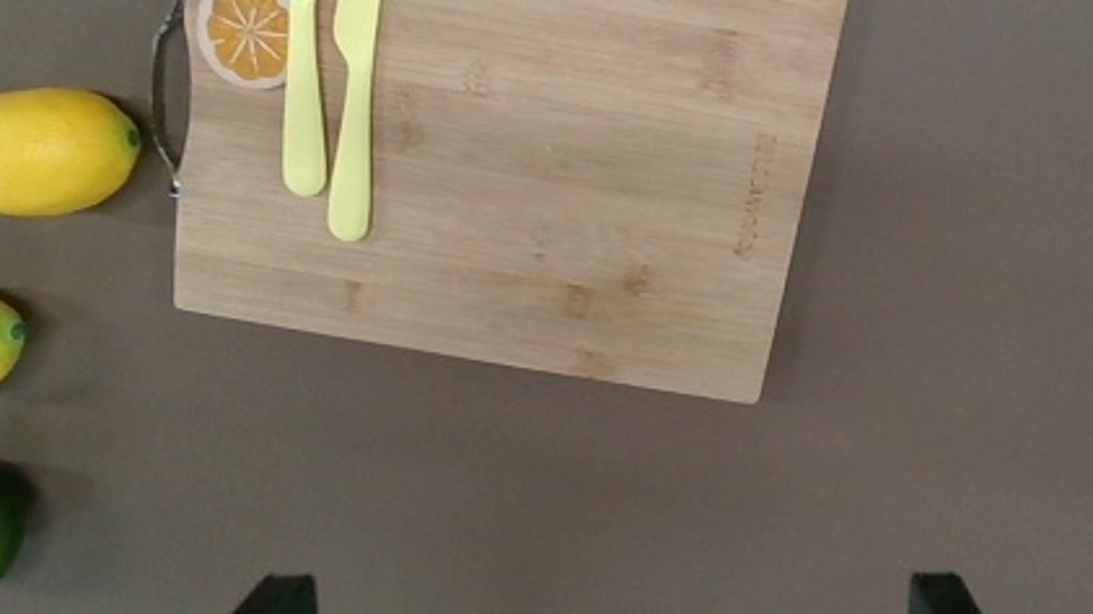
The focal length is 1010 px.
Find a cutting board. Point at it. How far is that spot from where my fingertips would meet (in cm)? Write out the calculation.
Where the fingertips would meet: at (616, 595), depth ≈ 16.4 cm
Cutting board: at (599, 102), depth ≈ 51.8 cm
Ahead = object depth - fingertip depth = 51.8 - 16.4 = 35.4 cm
Right of the fingertips ≈ -3.1 cm
Down from the fingertips ≈ -12.1 cm
Distance = √(ahead² + right² + down²) = √(35.4² + (-3.1)² + (-12.1)²) = 37.5 cm
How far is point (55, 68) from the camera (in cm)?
52.6
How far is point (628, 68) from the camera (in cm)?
51.3
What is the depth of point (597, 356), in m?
0.558
